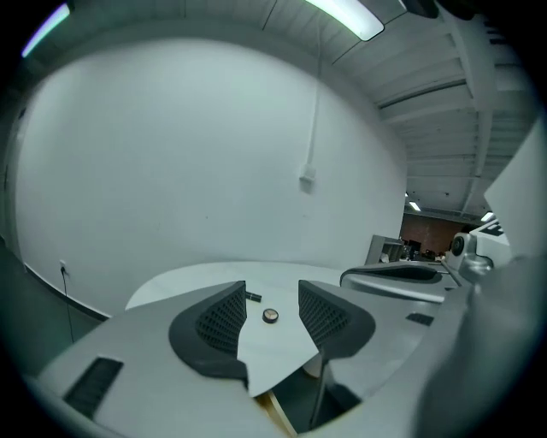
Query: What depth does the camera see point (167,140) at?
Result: 0.476 m.
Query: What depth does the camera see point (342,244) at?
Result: 0.995 m.
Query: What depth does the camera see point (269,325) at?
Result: 0.309 m.
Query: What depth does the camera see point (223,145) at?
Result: 0.584 m.
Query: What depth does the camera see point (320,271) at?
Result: 0.754 m.
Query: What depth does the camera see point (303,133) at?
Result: 0.737 m.
